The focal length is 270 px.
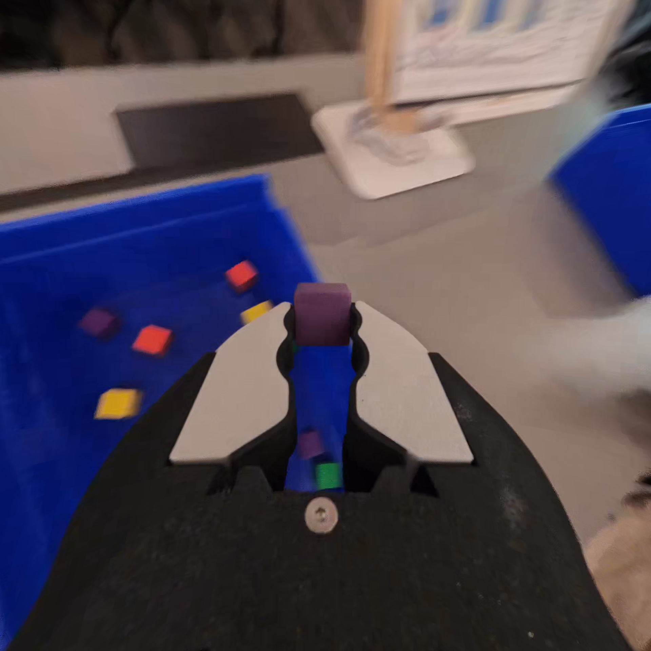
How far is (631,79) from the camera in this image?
1532 mm

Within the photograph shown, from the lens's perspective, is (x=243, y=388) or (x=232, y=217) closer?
(x=243, y=388)

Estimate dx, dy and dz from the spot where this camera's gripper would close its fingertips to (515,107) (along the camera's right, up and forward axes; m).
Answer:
(0.201, 0.219, 0.144)

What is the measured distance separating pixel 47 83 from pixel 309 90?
326 mm

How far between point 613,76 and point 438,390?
2776 mm

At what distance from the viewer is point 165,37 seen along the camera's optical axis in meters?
1.315

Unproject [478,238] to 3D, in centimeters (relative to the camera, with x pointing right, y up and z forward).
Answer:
(22.9, 13.0, 40.9)

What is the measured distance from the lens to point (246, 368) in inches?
3.43

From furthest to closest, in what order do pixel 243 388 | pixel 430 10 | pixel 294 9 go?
pixel 294 9, pixel 430 10, pixel 243 388

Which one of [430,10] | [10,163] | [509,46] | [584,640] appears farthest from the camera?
[10,163]

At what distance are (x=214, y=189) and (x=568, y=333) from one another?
0.487 m

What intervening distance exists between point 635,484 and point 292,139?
0.631 metres

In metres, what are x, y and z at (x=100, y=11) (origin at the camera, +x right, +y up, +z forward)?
(-1.044, 1.454, 1.265)

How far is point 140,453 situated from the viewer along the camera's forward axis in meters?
0.063

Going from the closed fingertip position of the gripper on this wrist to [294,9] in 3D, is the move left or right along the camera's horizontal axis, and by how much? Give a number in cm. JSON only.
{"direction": "left", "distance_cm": 18.2}

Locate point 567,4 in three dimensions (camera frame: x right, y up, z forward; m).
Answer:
(0.233, 0.309, 0.263)

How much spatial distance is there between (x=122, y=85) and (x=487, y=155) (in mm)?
549

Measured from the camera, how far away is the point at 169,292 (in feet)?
0.914

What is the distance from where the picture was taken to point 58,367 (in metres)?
0.213

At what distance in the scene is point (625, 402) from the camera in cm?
37.7

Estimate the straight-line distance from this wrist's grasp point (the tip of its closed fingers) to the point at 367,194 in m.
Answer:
0.296

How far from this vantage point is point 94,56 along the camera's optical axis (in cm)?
119.4

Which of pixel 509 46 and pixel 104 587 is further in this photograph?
pixel 509 46

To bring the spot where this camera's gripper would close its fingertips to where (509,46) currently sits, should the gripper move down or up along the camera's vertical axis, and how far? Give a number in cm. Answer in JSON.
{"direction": "up", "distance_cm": 25.3}

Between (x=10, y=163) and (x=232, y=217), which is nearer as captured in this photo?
(x=232, y=217)

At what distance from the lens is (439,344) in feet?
1.110

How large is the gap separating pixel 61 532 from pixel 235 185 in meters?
0.257
